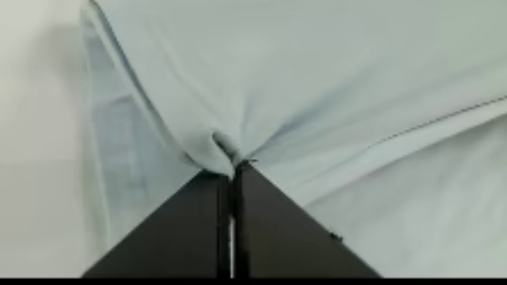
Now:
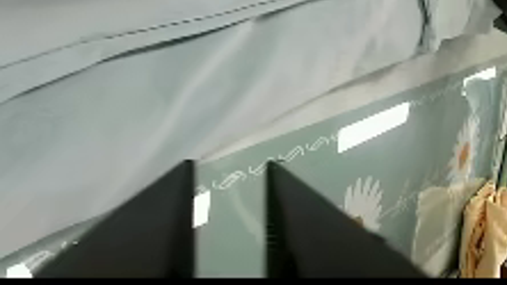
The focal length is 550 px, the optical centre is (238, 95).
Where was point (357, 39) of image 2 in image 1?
out of view
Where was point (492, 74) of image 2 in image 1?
out of view
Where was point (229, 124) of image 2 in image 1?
[401, 211]
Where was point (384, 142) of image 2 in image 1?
out of view
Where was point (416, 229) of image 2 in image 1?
out of view
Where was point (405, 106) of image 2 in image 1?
out of view
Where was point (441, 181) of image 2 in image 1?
out of view
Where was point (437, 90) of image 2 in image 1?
out of view
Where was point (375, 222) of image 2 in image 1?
out of view
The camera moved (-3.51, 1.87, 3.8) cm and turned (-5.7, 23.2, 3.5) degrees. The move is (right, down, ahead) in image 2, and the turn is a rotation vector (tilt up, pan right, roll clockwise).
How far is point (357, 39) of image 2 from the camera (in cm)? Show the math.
In image 1: out of view, so can't triangulate
Estimated depth ≈ 43.3 cm
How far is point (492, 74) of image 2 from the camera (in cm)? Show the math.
In image 1: out of view, so can't triangulate
Estimated depth ≈ 73.8 cm
